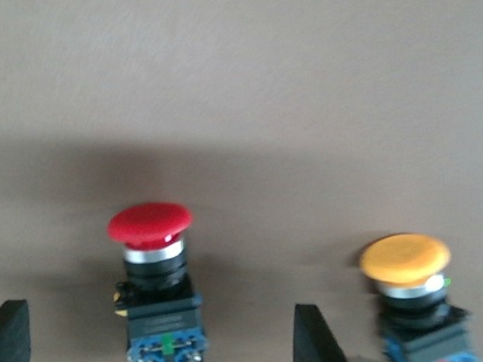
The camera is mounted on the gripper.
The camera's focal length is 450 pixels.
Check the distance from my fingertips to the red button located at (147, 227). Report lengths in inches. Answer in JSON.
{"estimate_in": 2}

